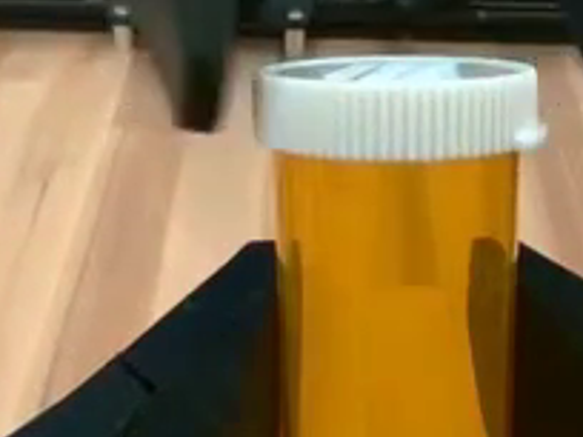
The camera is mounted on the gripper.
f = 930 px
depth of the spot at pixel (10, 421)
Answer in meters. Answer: It's about 0.361 meters away.
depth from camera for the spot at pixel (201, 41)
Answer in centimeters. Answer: I'd say 8.2 centimeters.
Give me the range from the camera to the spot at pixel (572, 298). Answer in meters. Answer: Depth: 0.089 meters.
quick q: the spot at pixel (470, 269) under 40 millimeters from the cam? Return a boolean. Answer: false
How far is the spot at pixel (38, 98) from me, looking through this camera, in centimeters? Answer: Looks like 52.4 centimeters.
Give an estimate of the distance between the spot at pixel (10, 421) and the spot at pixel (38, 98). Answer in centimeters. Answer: The distance is about 22.2 centimeters.
